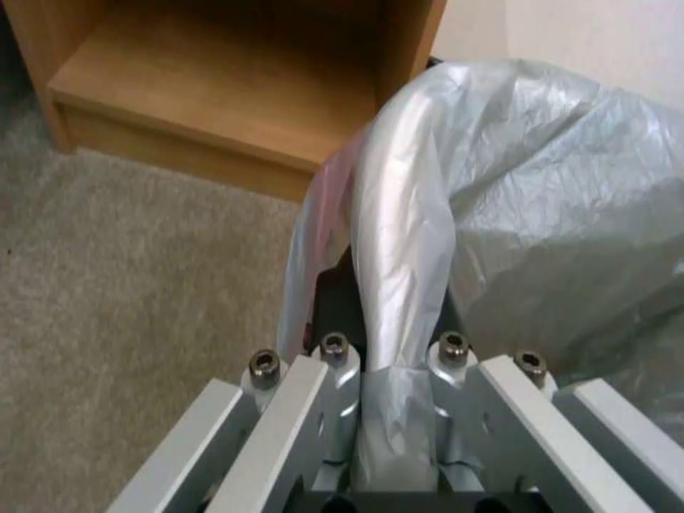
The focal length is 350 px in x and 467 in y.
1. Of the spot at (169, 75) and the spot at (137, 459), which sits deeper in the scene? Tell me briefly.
The spot at (169, 75) is further away.
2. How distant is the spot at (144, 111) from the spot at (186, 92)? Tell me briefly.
~5.4 cm
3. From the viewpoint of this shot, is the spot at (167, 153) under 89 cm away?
Yes.
